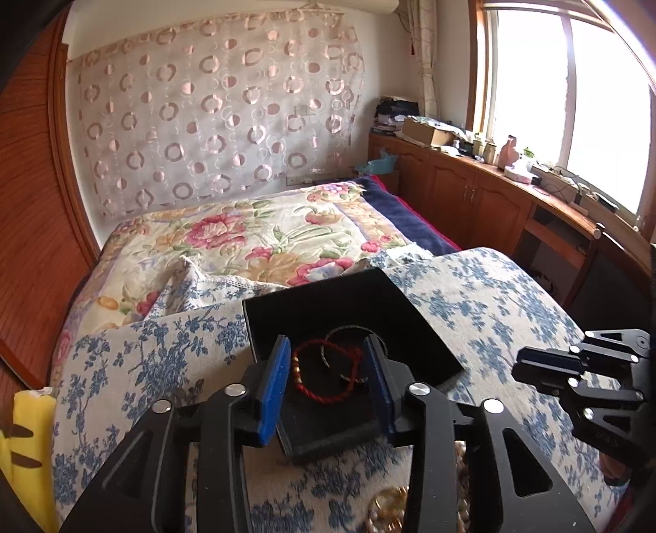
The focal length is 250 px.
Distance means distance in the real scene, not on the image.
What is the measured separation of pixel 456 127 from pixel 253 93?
145.5cm

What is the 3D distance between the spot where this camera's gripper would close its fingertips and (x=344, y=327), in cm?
10.2

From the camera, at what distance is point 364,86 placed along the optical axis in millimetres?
1627

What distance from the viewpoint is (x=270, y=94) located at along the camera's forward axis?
1.453m

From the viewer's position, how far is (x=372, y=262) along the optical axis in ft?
2.159

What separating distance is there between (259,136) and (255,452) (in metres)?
1.962

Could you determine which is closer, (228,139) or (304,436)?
(304,436)

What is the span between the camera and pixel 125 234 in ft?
2.909

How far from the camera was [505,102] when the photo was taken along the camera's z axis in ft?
3.752

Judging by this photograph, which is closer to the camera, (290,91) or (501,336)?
(501,336)

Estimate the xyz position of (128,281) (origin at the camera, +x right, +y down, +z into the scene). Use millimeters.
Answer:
(-681, 10, 666)

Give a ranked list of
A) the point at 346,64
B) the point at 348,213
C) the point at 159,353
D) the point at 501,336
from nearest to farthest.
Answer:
the point at 159,353 → the point at 501,336 → the point at 348,213 → the point at 346,64

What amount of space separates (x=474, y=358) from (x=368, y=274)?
14.0 cm

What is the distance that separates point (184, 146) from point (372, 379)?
6.481 feet

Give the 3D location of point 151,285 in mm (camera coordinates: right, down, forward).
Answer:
(-585, 22, 693)

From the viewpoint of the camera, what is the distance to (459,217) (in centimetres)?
136.9

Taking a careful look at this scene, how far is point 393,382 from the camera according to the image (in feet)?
0.270

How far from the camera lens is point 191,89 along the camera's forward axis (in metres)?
1.191

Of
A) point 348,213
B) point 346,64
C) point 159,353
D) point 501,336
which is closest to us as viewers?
point 159,353

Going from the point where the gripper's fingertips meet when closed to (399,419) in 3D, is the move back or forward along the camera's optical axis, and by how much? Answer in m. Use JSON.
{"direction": "back", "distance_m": 0.064}

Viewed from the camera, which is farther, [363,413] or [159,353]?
[159,353]

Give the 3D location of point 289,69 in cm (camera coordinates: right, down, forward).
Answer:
(-27.9, -153.7, 136.1)

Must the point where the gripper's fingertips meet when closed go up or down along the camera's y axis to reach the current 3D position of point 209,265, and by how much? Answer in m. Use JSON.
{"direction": "up", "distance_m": 0.081}

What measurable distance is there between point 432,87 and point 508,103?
2.050ft

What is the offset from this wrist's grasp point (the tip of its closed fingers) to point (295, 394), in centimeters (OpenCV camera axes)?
(-2.6, 5.9, 5.9)

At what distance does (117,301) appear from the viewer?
0.577m

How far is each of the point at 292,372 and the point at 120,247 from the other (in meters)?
1.072
